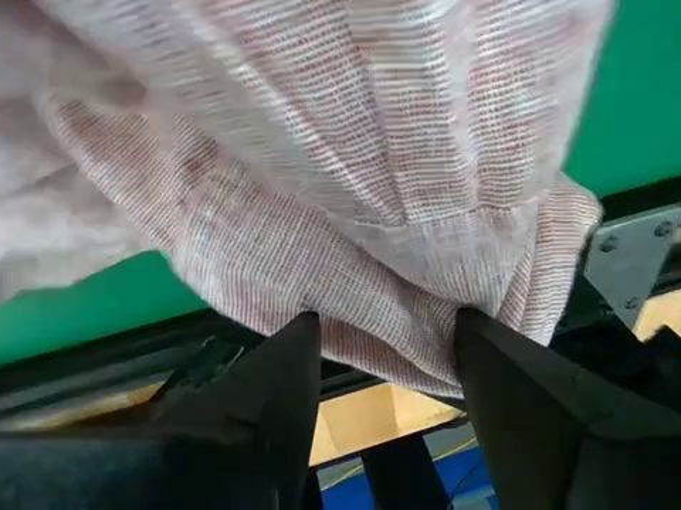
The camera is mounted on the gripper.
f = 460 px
Q: For the surface at (163, 482) and the surface at (380, 211), which is farther from the camera? Use a full sentence.
A: Between the surface at (163, 482) and the surface at (380, 211), the one lying at greater depth is the surface at (380, 211).
Q: Estimate how far from the lens the surface at (606, 417) is. Use a full sentence.
A: In this image, the depth of the surface at (606, 417) is roughly 0.060 m.
Q: Distance from the surface at (659, 61) to the surface at (33, 327)? Use a full sentence.
A: The straight-line distance between the surface at (33, 327) and the surface at (659, 61) is 0.278 m.
Q: Do you think the surface at (659, 61) or the surface at (634, 233) is closer to the camera? Use a full sentence.
A: Of the surface at (659, 61) and the surface at (634, 233), the shallower in depth is the surface at (659, 61).
Q: What's the z-distance of the surface at (33, 327) from the camera? Tell me briefly.
A: The surface at (33, 327) sits 0.195 m from the camera.
Q: Measure the straight-line distance from the surface at (606, 417) to the surface at (643, 380). Use a full sentence.
A: Between the surface at (606, 417) and the surface at (643, 380), the distance is 0.136 m.
Q: What's the z-distance of the surface at (643, 380) from the camera? Use a full sentence.
A: Judging by eye, the surface at (643, 380) is 0.169 m from the camera.
